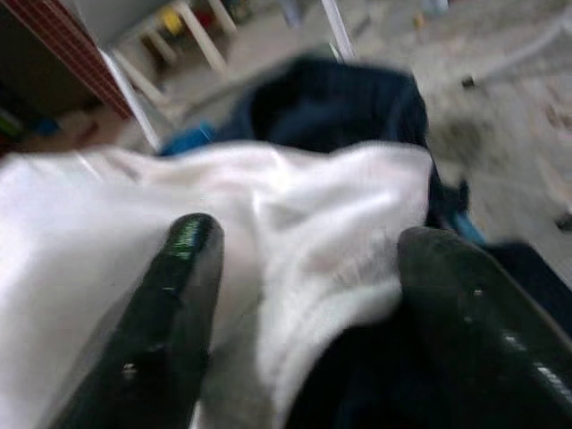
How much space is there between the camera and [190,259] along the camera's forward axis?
73mm

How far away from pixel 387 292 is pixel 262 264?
3.6 centimetres

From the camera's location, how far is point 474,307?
0.06 m

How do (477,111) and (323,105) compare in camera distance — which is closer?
(323,105)

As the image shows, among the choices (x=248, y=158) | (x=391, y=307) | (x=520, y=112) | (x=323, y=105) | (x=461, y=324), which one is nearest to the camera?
(x=461, y=324)

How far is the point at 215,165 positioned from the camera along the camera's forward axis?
0.16 metres

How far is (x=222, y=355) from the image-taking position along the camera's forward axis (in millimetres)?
84

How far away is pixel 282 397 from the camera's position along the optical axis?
7.7 centimetres

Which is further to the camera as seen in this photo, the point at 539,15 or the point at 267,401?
the point at 539,15

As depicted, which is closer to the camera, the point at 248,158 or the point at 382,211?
the point at 382,211

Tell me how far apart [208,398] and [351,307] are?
3.8 cm

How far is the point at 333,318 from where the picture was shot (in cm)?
8.5

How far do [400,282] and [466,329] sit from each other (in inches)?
1.01

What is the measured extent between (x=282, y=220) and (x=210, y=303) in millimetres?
46

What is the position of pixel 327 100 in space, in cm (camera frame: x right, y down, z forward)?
(2.3, -6.6, 21.0)

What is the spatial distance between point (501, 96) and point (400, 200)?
1.04 m

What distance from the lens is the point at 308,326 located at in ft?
0.27

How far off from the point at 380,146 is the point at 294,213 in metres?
0.04

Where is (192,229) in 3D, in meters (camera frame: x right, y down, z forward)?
(-0.022, 0.004, 0.084)

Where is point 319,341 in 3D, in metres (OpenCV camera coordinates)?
(0.007, 0.029, 0.081)

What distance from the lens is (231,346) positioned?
8.6cm

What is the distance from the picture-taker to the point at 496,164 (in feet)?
2.81

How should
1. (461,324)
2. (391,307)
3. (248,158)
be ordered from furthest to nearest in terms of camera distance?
(248,158), (391,307), (461,324)
